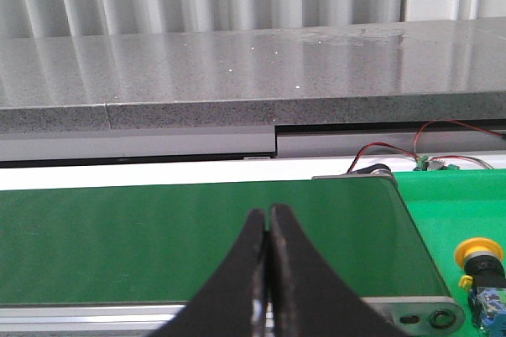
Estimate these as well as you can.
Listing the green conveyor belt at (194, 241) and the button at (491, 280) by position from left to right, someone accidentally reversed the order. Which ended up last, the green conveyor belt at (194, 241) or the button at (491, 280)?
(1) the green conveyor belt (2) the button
(1) the green conveyor belt
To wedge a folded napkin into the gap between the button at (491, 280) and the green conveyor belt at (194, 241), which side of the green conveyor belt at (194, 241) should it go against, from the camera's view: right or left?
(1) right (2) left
(1) right
